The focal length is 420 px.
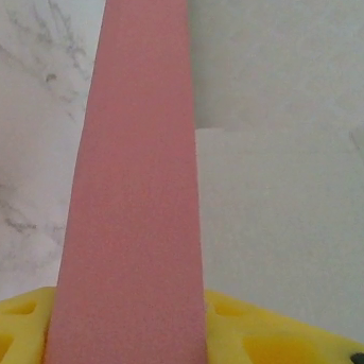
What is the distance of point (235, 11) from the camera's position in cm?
72.2

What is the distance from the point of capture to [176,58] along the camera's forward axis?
11.5 centimetres

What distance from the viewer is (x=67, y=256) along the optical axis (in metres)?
0.07

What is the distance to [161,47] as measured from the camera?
0.12 metres

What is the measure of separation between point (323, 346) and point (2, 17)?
0.24 m

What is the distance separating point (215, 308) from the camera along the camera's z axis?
0.08 metres

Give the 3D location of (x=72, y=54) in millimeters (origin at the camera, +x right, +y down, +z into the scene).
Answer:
(-85, -100, 315)

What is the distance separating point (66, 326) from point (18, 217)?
18.8cm

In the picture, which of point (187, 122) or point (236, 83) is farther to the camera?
point (236, 83)

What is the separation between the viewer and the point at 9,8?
0.799 feet

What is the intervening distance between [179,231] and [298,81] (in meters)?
0.67

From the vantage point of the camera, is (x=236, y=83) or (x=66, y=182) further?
(x=236, y=83)

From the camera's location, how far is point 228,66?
0.72 meters

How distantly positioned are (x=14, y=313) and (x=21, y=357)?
0.02 metres

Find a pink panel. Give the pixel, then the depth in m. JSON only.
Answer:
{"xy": [133, 192], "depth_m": 0.084}

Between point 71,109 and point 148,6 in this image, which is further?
point 71,109

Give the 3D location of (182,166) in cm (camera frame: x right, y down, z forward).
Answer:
(0.0, -0.3, 9.0)

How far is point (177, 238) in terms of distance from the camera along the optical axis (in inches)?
3.12
